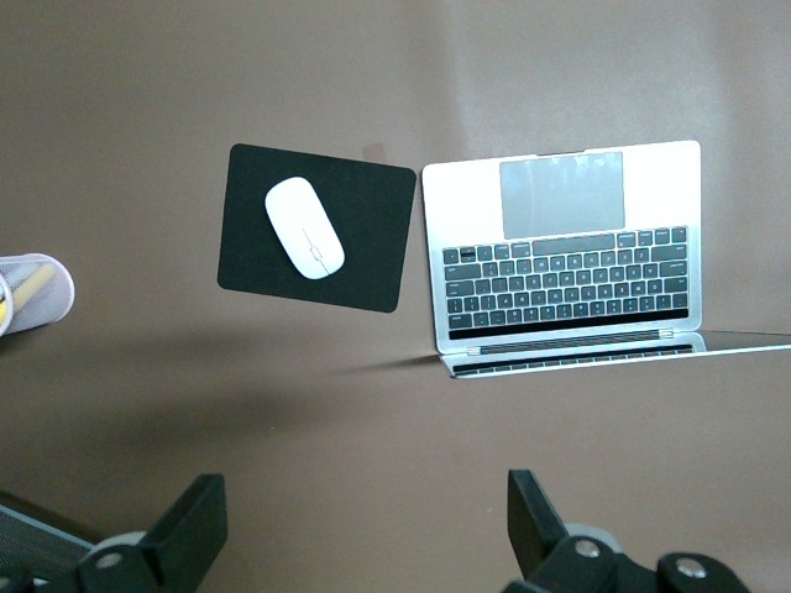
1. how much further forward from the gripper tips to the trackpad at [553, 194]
37.1 cm.
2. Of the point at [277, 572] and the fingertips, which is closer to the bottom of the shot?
The point at [277, 572].
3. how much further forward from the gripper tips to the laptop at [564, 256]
37.3 cm.
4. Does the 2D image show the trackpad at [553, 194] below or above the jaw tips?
Above.
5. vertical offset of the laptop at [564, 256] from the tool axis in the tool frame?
8.0 cm up.
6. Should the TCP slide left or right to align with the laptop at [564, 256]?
Right.
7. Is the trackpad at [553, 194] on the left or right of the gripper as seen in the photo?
Right.
